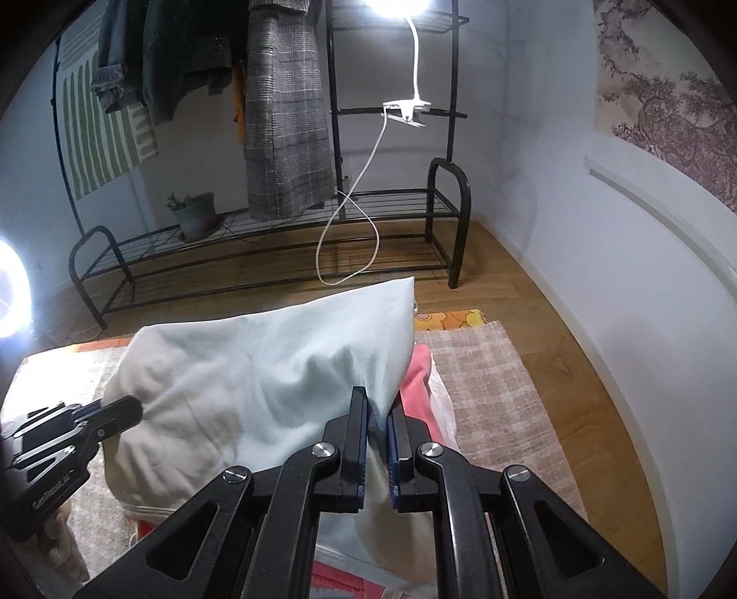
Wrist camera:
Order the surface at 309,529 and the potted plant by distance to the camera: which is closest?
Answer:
The surface at 309,529.
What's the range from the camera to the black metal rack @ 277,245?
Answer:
~1072 mm.
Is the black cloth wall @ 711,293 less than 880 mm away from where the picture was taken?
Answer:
This image doesn't seem to have a black cloth wall in it.
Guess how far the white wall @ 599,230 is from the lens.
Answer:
~558 mm.
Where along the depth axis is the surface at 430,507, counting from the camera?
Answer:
~68 mm.
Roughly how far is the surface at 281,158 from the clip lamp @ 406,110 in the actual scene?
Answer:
~296 mm.
